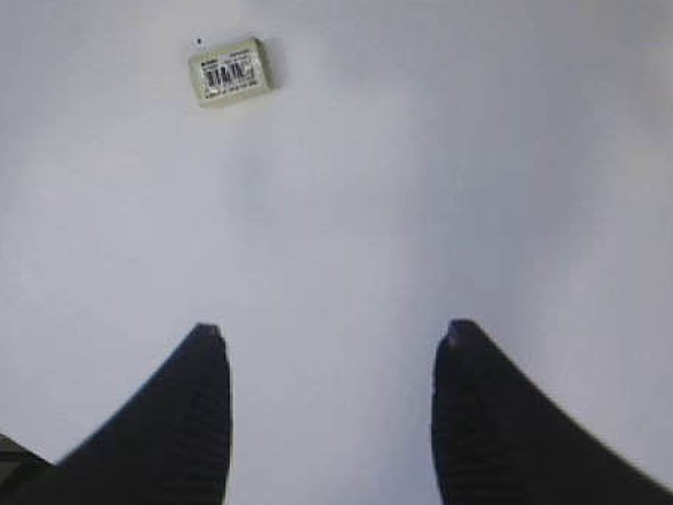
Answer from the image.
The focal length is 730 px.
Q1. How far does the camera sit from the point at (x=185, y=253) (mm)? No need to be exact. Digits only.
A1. 334

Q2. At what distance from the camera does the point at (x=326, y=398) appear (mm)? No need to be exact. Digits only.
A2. 326

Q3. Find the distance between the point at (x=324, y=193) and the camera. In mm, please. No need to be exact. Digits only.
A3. 317

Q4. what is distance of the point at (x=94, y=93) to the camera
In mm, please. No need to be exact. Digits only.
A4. 336

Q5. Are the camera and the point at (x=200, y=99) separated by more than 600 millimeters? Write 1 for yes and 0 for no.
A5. 0

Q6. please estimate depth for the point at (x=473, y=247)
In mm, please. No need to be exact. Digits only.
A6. 305

